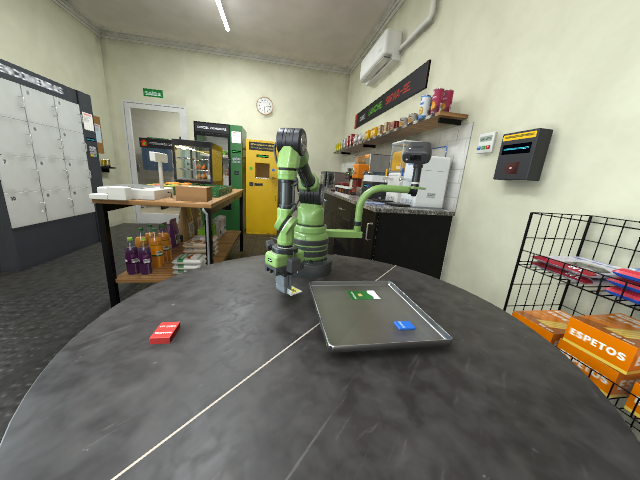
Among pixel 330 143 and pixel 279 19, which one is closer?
pixel 279 19

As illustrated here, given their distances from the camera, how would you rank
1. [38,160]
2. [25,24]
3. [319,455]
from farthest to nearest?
1. [25,24]
2. [38,160]
3. [319,455]

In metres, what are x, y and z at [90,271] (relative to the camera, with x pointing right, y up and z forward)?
(-2.304, -0.316, 2.482)

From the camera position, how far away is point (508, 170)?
1.30 meters

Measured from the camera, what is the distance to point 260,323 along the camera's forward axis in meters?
0.57

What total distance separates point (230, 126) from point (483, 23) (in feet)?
11.17

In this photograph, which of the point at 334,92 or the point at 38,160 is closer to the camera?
the point at 38,160

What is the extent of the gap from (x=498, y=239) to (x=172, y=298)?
1.64m

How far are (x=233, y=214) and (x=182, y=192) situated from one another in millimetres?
2614

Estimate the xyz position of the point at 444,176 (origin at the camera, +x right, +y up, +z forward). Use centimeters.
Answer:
(91.6, 46.7, 181.9)

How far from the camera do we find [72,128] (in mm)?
2898

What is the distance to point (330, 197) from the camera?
3170 mm

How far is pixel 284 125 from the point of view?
4.62m

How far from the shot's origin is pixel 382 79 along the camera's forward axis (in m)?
3.13

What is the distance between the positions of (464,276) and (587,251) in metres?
0.70

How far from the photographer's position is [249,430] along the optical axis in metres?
0.33

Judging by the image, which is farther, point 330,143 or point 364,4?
point 330,143

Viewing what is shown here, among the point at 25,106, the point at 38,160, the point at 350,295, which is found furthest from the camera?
the point at 38,160

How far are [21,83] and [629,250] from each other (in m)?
4.46

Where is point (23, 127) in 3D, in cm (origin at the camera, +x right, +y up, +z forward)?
(-280.7, 106.5, 234.1)

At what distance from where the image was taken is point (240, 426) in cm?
33.5

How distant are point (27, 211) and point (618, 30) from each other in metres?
4.28

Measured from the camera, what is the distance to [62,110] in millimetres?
2758
